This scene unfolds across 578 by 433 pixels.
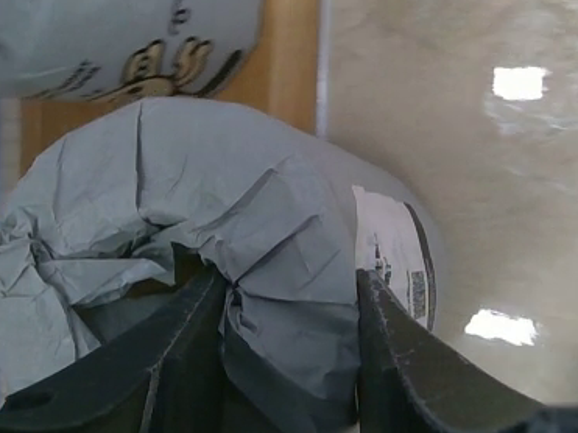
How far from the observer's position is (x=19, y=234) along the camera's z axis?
0.138 m

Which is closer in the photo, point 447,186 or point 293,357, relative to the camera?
point 293,357

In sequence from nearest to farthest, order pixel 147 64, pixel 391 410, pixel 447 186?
pixel 391 410
pixel 147 64
pixel 447 186

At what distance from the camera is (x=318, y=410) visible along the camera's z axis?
12.7cm

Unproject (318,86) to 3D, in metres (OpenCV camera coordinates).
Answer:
(0.013, -0.058, 0.268)

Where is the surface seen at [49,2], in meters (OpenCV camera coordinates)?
(-0.070, -0.063, 0.178)

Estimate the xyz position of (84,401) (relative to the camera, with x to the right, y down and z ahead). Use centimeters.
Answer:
(-2.5, 2.2, 7.6)

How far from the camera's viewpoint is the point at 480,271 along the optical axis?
0.245 metres

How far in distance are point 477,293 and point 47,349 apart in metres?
0.171

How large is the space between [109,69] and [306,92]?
89 mm

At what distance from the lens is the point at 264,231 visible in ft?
0.417

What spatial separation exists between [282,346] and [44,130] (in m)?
0.269

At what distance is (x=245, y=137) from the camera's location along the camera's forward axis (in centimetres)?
13.8

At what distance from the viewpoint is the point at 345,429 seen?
0.426 ft

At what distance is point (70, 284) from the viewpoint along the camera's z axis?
0.443ft

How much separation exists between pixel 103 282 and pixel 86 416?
7.1cm

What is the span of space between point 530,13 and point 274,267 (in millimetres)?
161

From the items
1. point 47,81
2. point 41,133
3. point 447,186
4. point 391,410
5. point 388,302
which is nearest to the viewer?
point 391,410

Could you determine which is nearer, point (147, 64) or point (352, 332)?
point (352, 332)

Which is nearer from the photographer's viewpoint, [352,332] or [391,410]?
[391,410]

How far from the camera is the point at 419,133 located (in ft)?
0.823

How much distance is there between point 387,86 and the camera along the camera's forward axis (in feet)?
0.838
